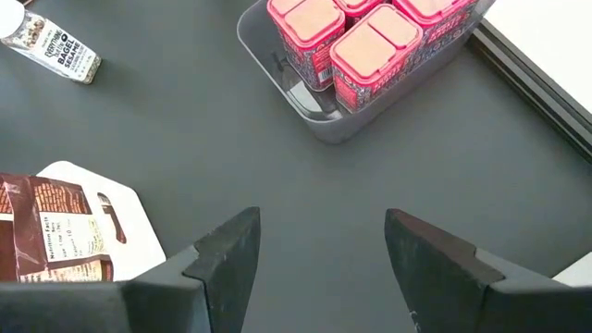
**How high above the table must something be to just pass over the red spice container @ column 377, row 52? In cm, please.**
8.9

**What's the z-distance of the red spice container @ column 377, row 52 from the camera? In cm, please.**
22.9

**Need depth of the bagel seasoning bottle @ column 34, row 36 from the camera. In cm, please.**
32.2

